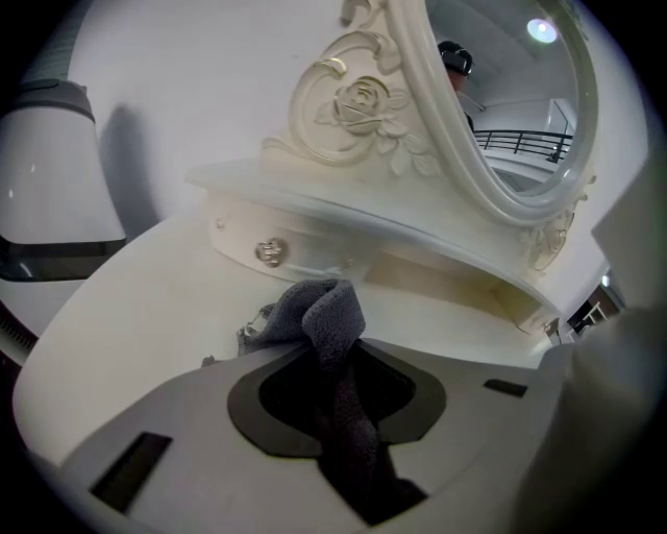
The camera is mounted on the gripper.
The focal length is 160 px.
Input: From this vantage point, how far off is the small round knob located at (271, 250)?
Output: 12.1 centimeters
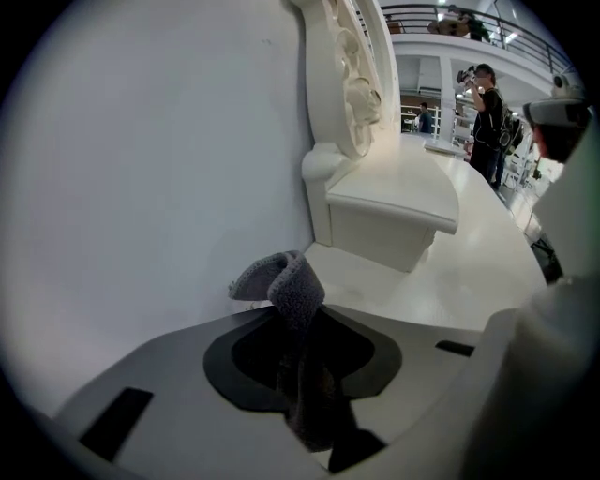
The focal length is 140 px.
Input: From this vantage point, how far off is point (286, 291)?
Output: 8.5 centimeters
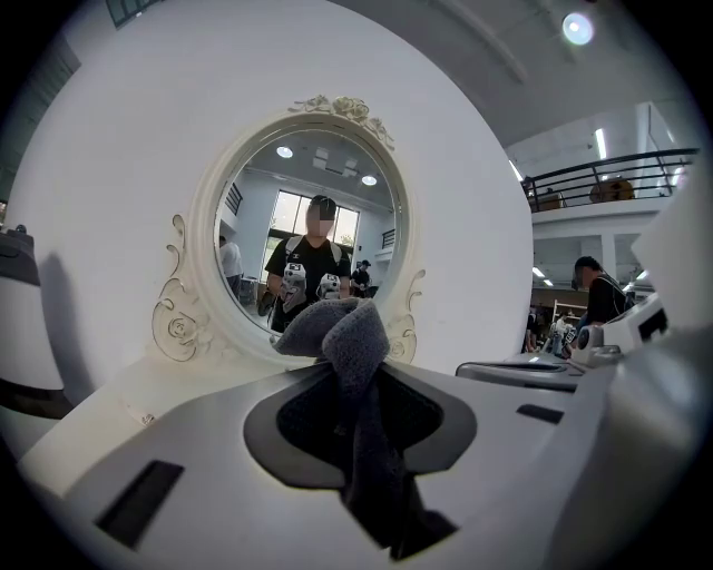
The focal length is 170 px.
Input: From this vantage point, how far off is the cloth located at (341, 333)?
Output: 9.6 centimeters
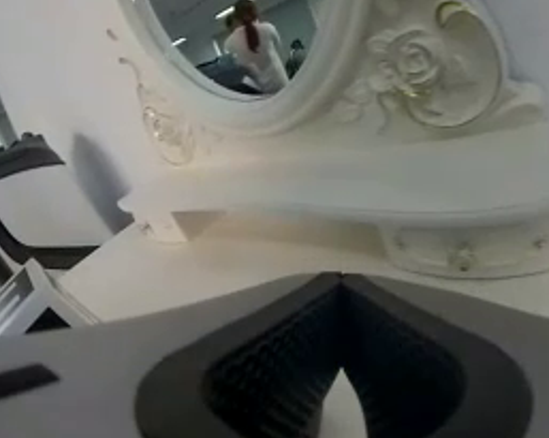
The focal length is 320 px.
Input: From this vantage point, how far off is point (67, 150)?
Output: 124.0 centimeters
